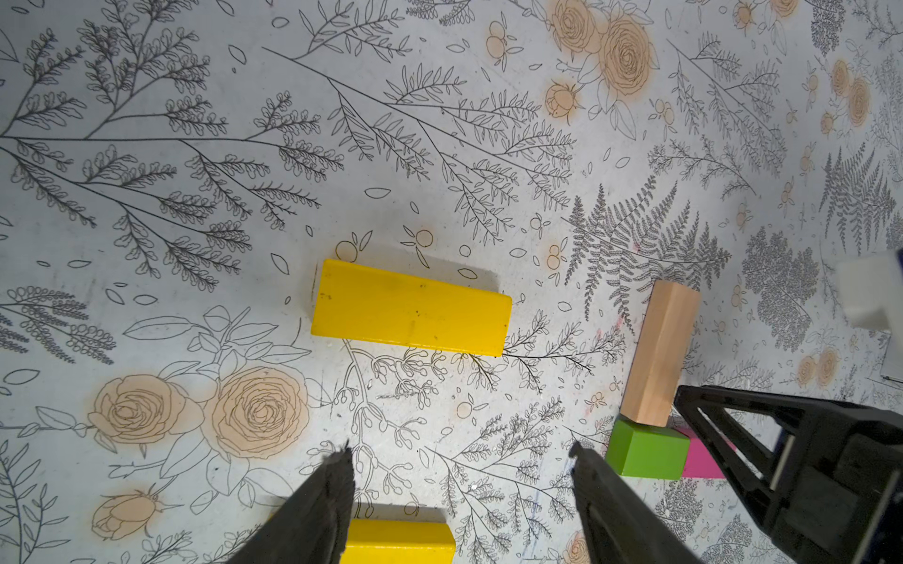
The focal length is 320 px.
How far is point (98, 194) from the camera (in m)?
0.110
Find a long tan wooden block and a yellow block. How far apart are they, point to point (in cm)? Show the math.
Long tan wooden block: pixel (666, 333), depth ≈ 20.4 cm
Yellow block: pixel (377, 306), depth ≈ 13.5 cm
Offset in the image plane ≈ 16.9 cm
Depth offset = 20.4 - 13.5 = 6.9 cm
Straight-line distance = sqrt(offset in the image plane^2 + depth offset^2) = sqrt(16.9^2 + 6.9^2) = 18.3 cm
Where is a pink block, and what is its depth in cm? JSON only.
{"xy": [701, 466], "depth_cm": 23.3}
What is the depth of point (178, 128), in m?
0.117
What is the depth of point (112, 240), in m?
0.113
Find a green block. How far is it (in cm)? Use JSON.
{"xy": [647, 451], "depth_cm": 20.7}
